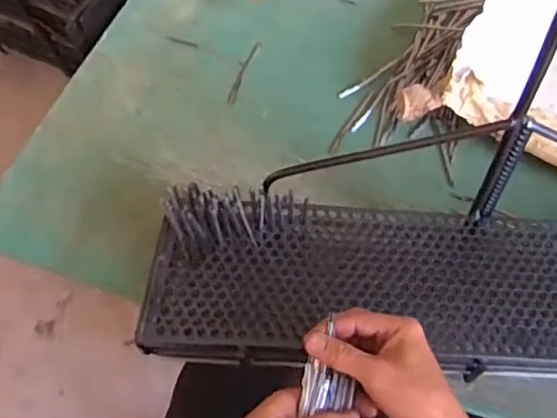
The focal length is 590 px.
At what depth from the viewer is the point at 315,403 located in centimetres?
45.0

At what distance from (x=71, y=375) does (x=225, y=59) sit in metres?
0.824

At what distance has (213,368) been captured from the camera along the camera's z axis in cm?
69.1

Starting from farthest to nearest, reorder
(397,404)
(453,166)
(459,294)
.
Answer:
1. (453,166)
2. (459,294)
3. (397,404)

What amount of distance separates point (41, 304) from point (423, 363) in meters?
1.097

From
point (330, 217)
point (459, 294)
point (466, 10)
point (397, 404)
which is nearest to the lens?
point (397, 404)

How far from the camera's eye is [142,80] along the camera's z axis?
2.532 ft

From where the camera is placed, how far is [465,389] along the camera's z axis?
1.809ft

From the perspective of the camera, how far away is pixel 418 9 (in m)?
0.787

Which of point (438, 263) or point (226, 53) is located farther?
point (226, 53)

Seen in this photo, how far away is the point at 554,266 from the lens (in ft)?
1.737

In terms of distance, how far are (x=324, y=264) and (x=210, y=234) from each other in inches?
4.34

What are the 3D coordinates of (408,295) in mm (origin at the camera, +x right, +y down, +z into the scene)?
(121, 80, 533)

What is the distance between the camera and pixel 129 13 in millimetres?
820

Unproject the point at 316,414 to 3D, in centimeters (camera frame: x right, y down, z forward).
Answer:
(3.1, 15.5, 44.8)

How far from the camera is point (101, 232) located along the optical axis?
0.679 metres

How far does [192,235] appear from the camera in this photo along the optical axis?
56.4 centimetres

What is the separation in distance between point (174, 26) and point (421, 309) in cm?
50.6

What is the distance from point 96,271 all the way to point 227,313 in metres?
0.186

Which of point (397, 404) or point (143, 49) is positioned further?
point (143, 49)

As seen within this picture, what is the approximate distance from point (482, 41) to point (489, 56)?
0.022 m

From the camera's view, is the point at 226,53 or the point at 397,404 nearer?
the point at 397,404

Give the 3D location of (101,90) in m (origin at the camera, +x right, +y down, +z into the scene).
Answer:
(-0.208, -0.145, 0.764)
